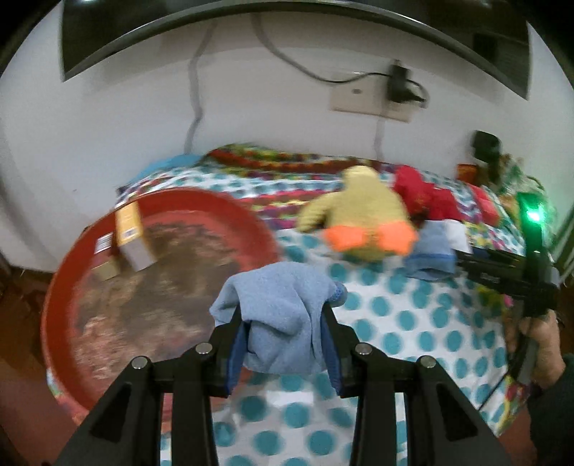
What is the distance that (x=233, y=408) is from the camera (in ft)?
0.480

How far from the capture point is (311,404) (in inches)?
5.88

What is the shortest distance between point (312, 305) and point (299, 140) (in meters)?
0.378

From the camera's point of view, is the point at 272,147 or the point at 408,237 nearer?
the point at 408,237

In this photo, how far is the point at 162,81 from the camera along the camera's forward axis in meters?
0.286

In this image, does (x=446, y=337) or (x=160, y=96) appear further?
(x=160, y=96)

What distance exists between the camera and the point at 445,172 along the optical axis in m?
0.426

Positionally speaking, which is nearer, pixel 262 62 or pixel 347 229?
pixel 347 229

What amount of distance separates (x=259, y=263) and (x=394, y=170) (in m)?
0.358

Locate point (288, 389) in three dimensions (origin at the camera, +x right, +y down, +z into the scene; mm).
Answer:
(5, 122, 160)

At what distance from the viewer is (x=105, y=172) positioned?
41.7 cm

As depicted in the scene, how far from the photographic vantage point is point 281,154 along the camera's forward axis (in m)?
0.398

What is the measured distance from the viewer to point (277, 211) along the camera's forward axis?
0.319 m

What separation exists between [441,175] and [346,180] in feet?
1.161

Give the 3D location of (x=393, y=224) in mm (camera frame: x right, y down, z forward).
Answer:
(113, -23, 204)

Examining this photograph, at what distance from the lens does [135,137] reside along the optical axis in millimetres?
364

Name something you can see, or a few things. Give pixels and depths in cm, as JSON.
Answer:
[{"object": "light blue cloth", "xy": [283, 308], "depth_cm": 10.2}]

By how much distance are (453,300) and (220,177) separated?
41.6 centimetres
